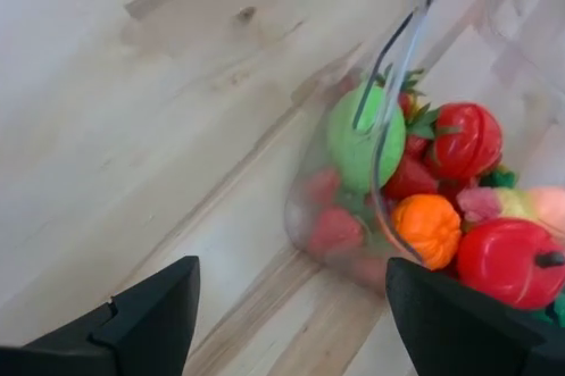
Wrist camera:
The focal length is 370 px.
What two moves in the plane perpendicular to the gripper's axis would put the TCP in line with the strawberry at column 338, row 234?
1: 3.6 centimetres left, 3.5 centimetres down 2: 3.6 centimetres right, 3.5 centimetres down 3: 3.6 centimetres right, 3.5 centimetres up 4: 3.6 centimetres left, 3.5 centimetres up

2

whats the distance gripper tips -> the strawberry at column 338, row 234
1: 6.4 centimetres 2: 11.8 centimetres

2

